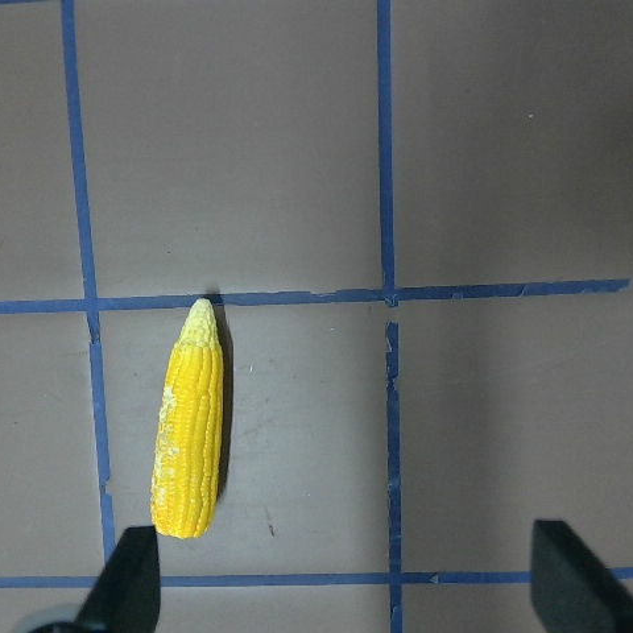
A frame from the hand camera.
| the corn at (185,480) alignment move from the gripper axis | left by 95 mm and down by 97 mm |
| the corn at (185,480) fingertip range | 319 mm |
